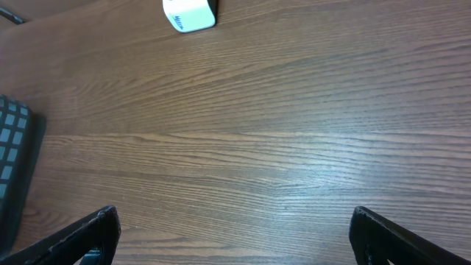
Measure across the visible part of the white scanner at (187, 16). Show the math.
Physical size ≈ 9.3 cm
Endpoints: (166, 16), (215, 16)
Size in the image = 215 - 166 = 49 px
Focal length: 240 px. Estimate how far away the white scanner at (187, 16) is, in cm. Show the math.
Depth = focal length * physical size / size in the image = 240 * 9.3 / 49 = 45.6 cm
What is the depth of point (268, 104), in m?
0.371
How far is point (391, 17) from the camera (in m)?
0.338
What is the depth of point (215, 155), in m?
0.380
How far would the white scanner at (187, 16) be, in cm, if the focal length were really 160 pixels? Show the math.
Depth = focal length * physical size / size in the image = 160 * 9.3 / 49 = 30.4 cm
